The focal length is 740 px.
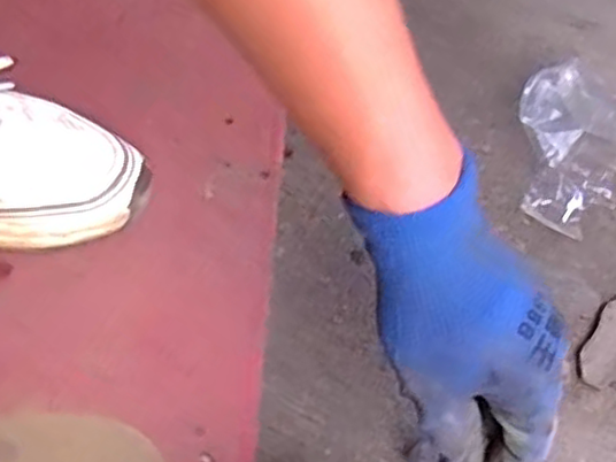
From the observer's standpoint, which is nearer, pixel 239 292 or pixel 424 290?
pixel 424 290

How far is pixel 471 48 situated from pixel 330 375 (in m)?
0.312

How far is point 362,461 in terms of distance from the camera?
0.424 m

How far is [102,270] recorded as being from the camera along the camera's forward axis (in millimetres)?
506

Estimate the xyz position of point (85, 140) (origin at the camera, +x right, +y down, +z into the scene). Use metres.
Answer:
(-0.139, -0.057, 0.519)

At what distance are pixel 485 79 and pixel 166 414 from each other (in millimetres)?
350

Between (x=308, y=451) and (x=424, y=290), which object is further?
(x=308, y=451)

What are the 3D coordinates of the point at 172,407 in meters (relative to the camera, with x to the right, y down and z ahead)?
(-0.076, 0.103, 0.447)

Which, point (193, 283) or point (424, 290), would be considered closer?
point (424, 290)

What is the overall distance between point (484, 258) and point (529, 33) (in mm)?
381

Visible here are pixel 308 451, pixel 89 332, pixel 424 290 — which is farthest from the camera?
pixel 89 332

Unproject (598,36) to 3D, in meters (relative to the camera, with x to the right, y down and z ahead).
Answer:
(0.245, -0.166, 0.606)

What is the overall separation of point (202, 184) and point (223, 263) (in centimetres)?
6.5

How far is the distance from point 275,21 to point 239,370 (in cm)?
24.9

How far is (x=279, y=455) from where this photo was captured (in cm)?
42.8

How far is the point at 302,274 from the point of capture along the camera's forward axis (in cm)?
50.0

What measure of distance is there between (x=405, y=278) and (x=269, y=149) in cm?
27.6

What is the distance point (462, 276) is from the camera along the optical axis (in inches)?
11.89

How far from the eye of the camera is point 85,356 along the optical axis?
470mm

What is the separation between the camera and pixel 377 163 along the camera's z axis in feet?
0.908

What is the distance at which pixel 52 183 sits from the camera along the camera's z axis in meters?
0.500

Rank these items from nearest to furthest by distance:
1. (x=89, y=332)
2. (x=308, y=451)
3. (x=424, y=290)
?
(x=424, y=290)
(x=308, y=451)
(x=89, y=332)

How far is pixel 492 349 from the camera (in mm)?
294
